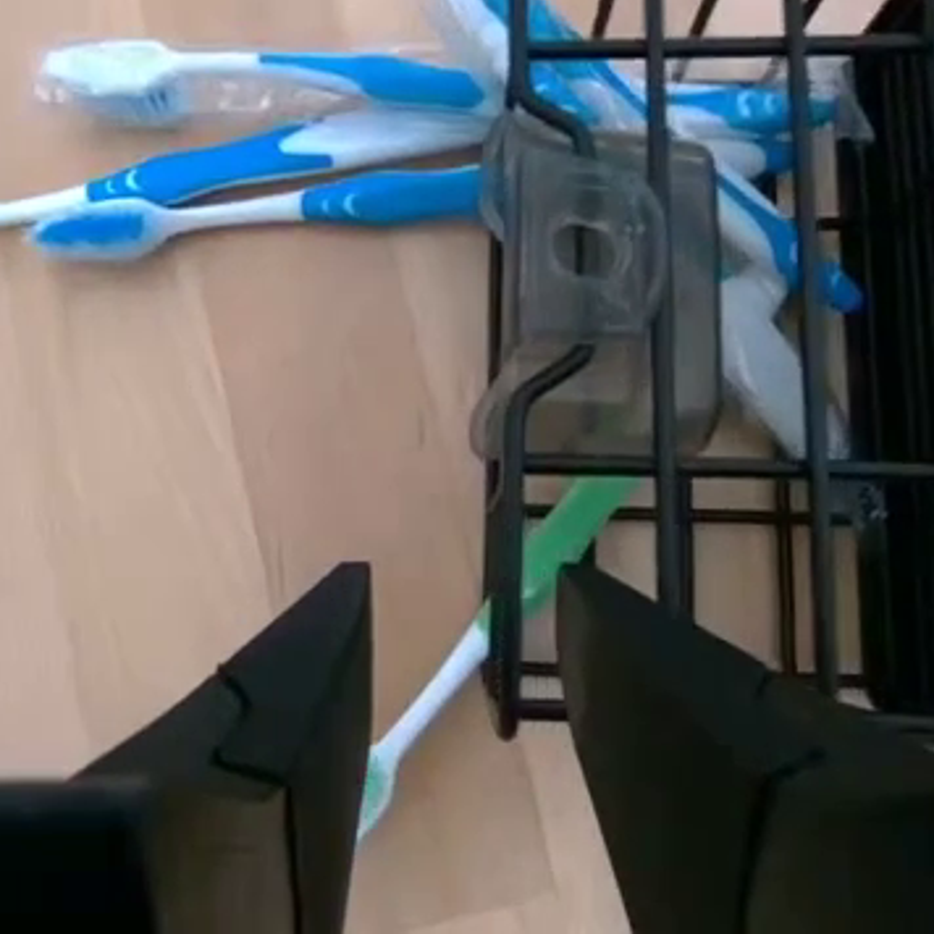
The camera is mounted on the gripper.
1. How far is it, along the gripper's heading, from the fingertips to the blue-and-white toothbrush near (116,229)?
approx. 11.4 cm
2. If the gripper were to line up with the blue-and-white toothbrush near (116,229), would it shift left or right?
left
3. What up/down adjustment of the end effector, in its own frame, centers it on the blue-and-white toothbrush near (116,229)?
up 3.4 cm
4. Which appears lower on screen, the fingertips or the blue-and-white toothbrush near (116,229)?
the fingertips
